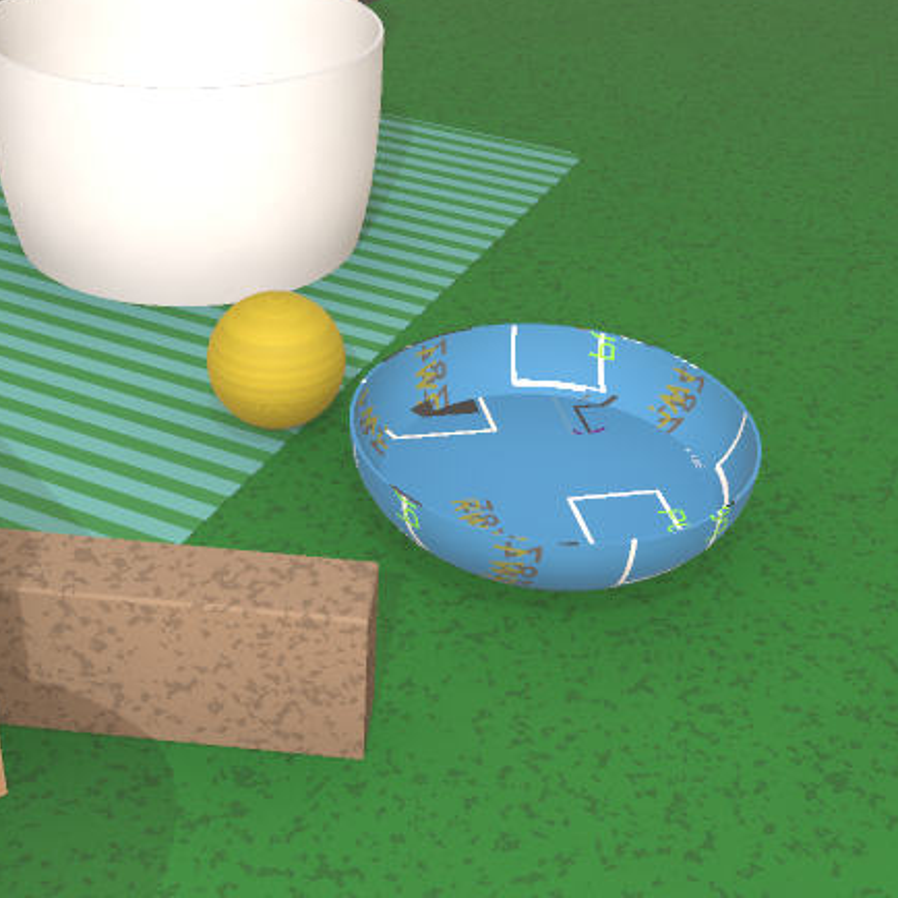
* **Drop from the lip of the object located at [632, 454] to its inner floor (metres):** 0.02
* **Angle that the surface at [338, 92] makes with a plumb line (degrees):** 0
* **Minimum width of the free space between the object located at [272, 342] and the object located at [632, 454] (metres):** 0.01
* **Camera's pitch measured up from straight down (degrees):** 57
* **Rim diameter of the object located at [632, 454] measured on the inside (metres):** 0.11
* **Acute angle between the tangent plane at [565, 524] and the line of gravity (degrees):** 90
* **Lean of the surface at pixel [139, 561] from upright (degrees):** 90
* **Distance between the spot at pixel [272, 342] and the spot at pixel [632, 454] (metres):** 0.11
